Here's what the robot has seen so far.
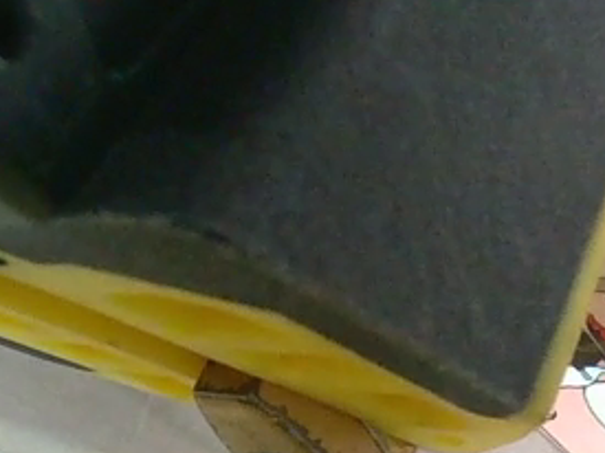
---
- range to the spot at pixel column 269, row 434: 3.2 in
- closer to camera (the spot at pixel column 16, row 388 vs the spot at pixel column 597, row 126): The spot at pixel column 597, row 126
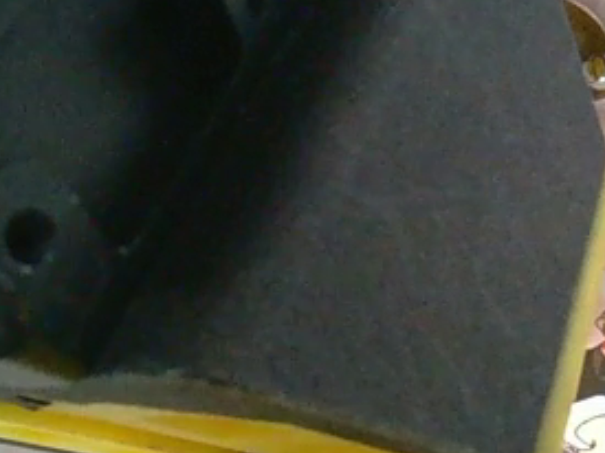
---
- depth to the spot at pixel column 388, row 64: 2.3 in
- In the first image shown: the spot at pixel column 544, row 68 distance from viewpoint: 2.5 in
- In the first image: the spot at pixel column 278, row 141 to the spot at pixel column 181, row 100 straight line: 0.2 in
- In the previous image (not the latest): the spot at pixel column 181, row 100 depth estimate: 1.7 in
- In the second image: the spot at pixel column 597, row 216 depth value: 3.0 in
